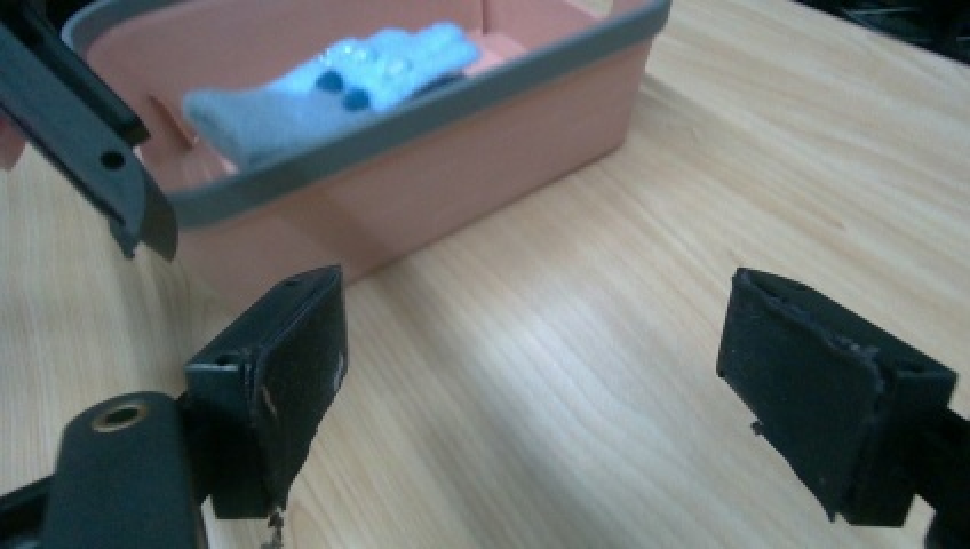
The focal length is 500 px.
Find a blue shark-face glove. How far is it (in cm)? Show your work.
Pixel: (261, 122)
Endpoints: (203, 136), (471, 43)
Apparent size = sqrt((471 - 203)**2 + (136 - 43)**2) = 284 px
True size ~ 12.8 cm
Depth = focal length * true size / apparent size = 500 * 12.8 / 284 = 22.5 cm
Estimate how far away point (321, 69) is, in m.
0.245
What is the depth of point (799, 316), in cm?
7.4
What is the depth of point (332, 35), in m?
0.337
